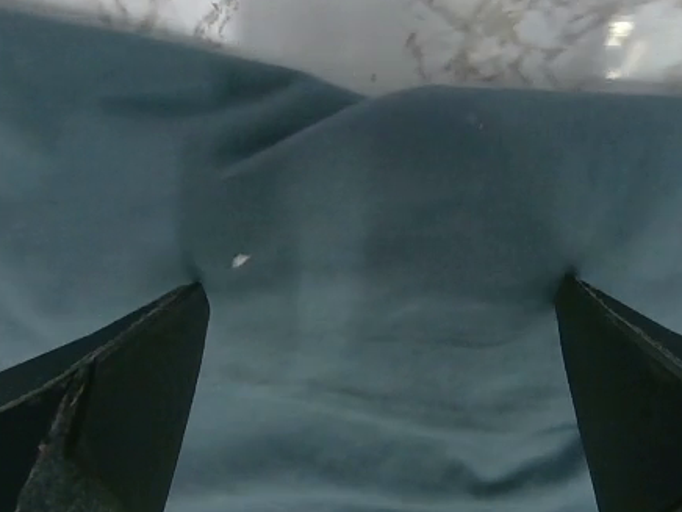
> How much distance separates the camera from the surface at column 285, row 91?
Roughly 140 millimeters.
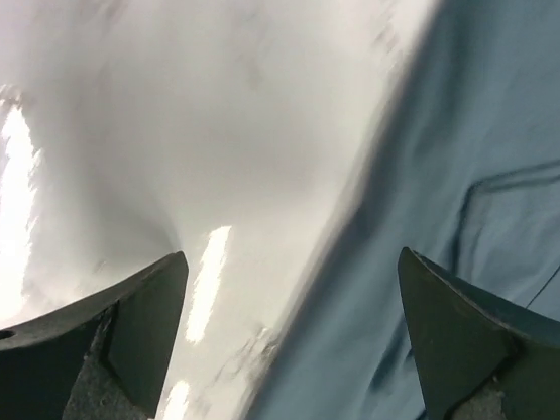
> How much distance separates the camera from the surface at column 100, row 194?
Roughly 137 millimeters.
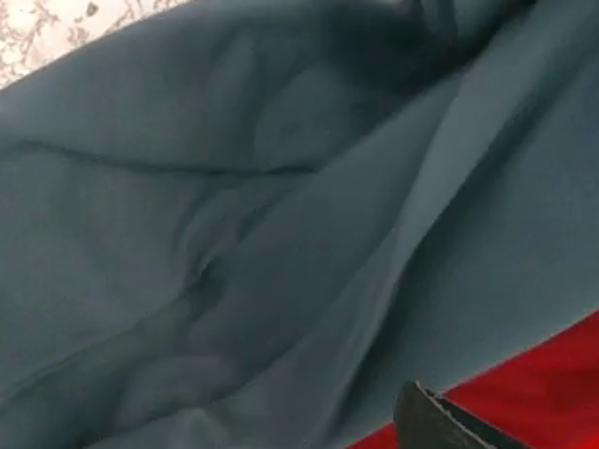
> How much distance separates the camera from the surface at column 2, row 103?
Roughly 254 millimeters.
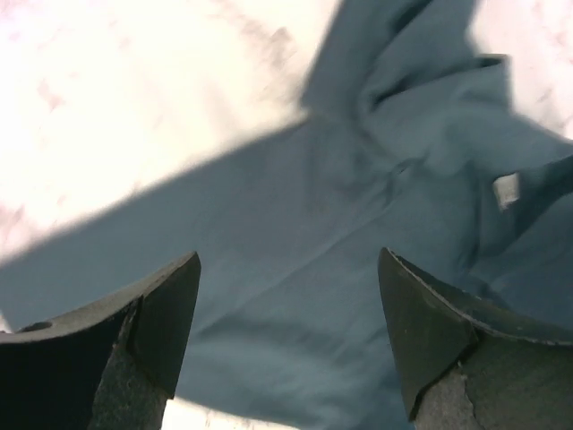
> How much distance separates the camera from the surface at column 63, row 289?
Roughly 307 millimeters.
